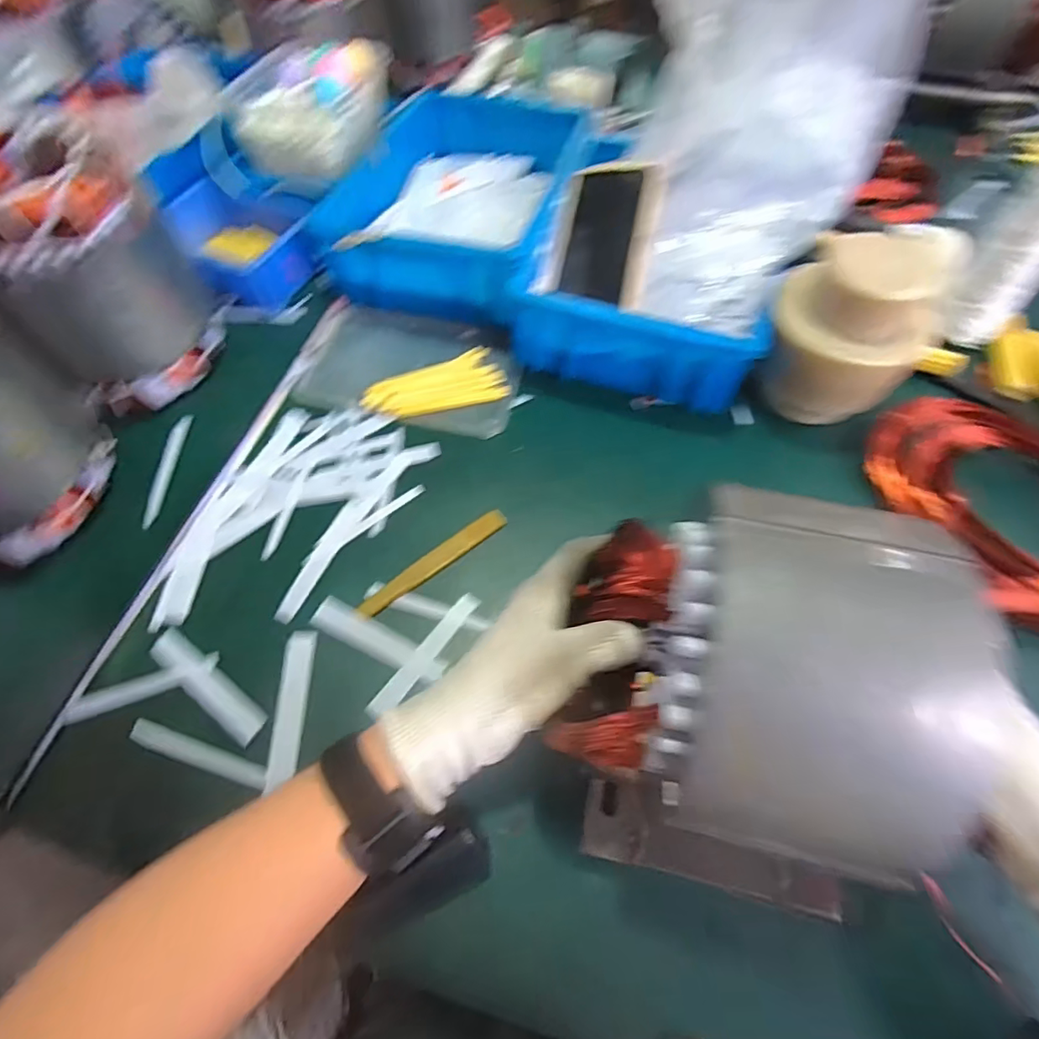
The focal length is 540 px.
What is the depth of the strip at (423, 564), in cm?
39.4
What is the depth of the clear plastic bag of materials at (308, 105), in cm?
53.3
